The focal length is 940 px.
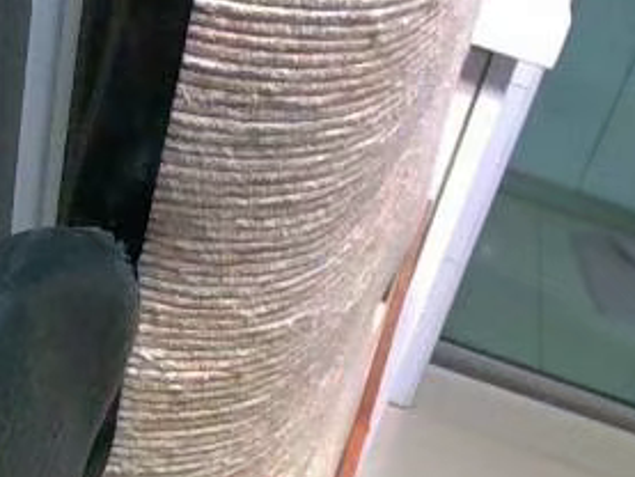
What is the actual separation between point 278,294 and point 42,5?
4.3 cm

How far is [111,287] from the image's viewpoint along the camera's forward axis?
3.57 inches

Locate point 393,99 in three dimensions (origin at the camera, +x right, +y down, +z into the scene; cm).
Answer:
(0.8, -1.6, 10.6)

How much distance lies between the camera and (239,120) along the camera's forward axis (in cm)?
9.4

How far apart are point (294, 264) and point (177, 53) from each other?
3.3 centimetres

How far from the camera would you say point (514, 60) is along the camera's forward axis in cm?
62.4

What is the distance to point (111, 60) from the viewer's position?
0.293ft

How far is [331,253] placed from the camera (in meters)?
0.12

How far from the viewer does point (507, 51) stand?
0.61 metres

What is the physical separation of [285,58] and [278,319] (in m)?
0.04

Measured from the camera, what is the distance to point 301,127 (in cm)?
9.8

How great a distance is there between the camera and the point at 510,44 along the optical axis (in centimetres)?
60.7

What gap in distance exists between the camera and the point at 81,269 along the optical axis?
0.286 ft

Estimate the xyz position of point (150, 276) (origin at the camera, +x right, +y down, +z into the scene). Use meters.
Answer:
(-0.018, 0.004, 0.104)

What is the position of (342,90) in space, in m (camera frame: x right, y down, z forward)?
(0.003, -0.016, 0.098)
